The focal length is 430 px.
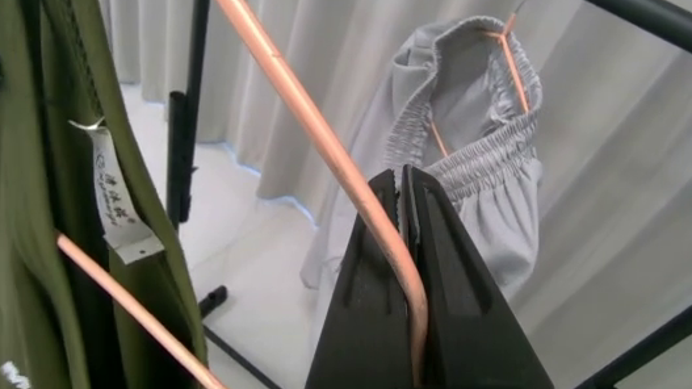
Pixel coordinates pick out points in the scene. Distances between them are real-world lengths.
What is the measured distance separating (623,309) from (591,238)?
0.233 meters

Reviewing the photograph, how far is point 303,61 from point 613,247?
3.222 ft

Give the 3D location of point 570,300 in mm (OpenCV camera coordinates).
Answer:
(609, 287, 1124)

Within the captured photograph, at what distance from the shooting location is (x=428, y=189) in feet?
0.393

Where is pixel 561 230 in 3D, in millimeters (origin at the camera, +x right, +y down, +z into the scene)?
(547, 91, 1055)

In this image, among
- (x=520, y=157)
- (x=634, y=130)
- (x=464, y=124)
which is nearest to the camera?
(x=520, y=157)

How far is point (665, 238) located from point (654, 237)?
2.1 cm

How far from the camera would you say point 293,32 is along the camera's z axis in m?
1.231

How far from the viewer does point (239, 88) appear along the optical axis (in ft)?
5.126

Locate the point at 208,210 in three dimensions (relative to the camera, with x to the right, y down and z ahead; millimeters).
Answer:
(-489, 57, 1524)

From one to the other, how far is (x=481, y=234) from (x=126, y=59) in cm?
185.3

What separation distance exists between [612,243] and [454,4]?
68.6 cm

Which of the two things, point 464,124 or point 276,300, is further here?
point 276,300

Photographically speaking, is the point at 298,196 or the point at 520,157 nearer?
the point at 520,157

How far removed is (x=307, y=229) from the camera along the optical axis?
1.600 m

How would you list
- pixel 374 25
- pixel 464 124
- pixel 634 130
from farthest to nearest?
1. pixel 374 25
2. pixel 634 130
3. pixel 464 124

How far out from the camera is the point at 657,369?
1.093m

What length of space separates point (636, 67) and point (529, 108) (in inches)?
25.95

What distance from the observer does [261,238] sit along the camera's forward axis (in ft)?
4.939

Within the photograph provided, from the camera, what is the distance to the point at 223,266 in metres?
1.371

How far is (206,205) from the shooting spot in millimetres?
1538

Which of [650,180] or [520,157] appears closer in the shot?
[520,157]

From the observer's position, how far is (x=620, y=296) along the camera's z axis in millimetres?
1060
